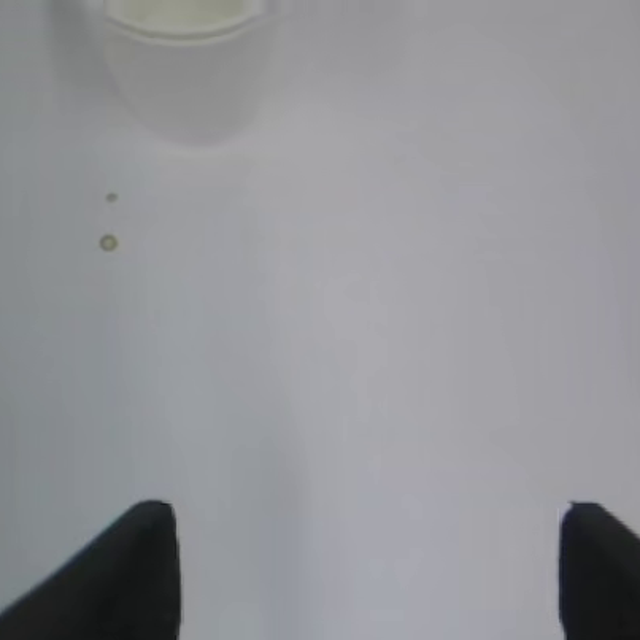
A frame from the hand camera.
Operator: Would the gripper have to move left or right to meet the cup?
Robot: Left
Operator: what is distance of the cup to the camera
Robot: 28.0 cm
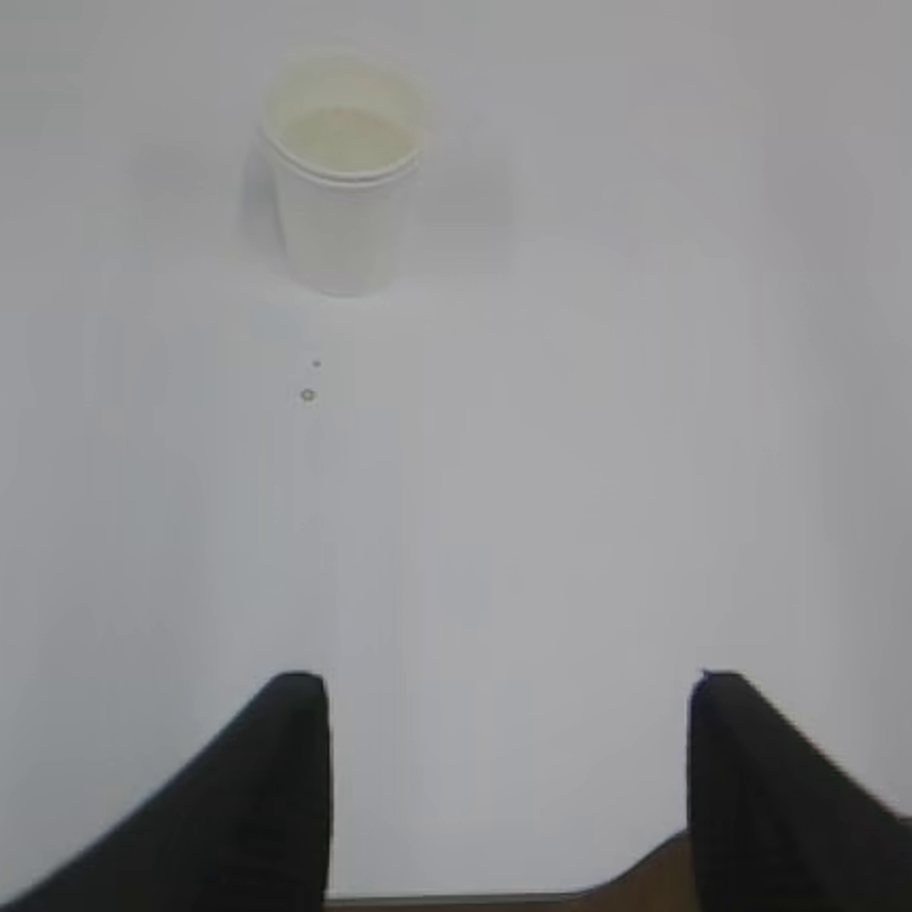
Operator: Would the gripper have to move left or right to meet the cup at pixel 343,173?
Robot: Left
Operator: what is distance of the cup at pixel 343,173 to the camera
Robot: 42.7 cm
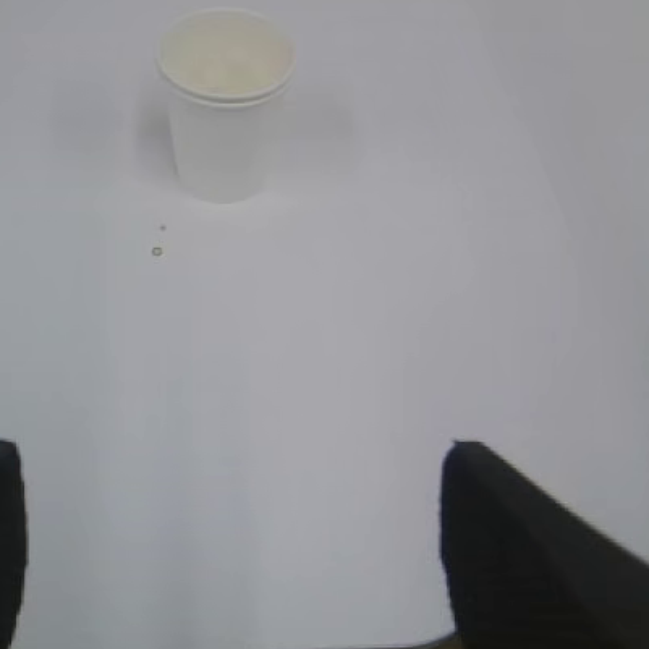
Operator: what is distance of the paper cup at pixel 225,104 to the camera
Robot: 41.9 cm
